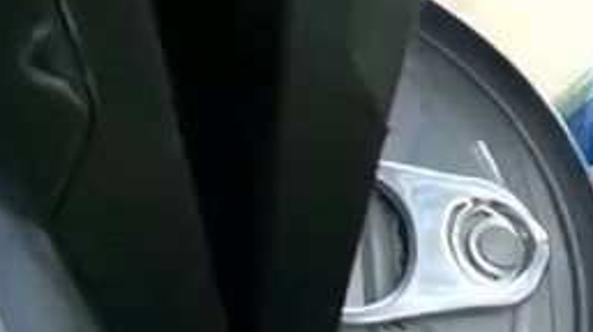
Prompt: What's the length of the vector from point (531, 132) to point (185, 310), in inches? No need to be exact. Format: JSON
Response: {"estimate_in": 2}

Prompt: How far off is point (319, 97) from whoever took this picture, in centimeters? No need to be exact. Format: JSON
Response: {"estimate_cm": 6}

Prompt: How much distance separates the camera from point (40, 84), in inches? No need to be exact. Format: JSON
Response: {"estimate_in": 2}

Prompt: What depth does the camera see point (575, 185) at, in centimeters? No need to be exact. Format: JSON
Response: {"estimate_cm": 10}

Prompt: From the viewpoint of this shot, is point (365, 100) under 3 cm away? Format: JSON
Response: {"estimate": false}

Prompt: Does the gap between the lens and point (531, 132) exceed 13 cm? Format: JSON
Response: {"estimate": false}

